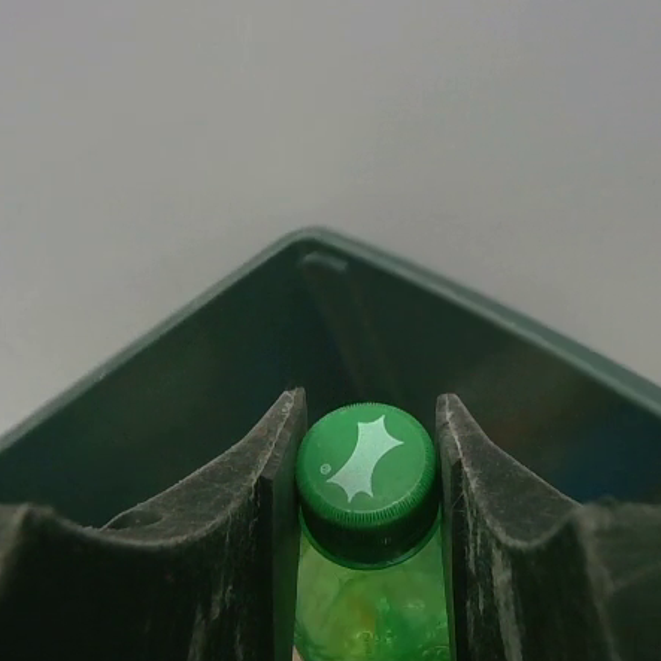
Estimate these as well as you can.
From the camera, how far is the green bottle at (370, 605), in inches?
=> About 4.8 in
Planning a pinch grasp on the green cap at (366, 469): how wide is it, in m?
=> About 0.027 m
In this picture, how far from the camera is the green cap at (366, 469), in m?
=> About 0.115 m
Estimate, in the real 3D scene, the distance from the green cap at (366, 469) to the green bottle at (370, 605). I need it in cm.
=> About 3.1 cm
